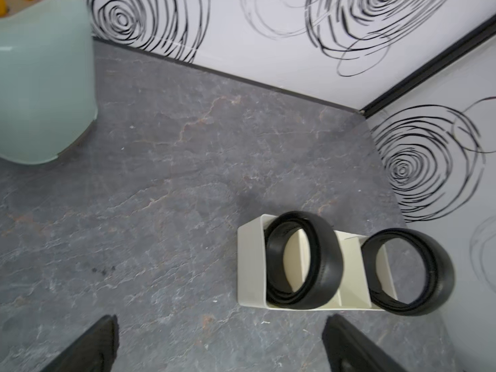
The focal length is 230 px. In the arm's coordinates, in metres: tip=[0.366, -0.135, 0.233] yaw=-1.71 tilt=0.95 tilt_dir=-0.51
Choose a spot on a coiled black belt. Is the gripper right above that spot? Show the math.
Coiled black belt: pixel (440, 274)
Going straight down, the gripper lands at: (138, 304)
Error right in the picture ~ 0.373 m
Error up in the picture ~ 0.035 m
Picture right, in the arm's axes = (cos(yaw), sin(yaw)) = (cos(-1.71), sin(-1.71)) = (-0.139, -0.990)
Picture up, in the arm's axes = (-sin(yaw), cos(yaw)) = (0.990, -0.139)
Move = error right * picture right + error up * picture up = 0.373 * (-0.139, -0.990) + 0.035 * (0.990, -0.139) = (-0.017, -0.374) m
New position = tip + move = (0.366, -0.135) + (-0.017, -0.374) = (0.349, -0.509) m
Distance to move = sqrt((-0.017)**2 + (-0.374)**2) = 0.374 m
Lined up (within 0.02 m)? 0.374 >= 0.02, so no
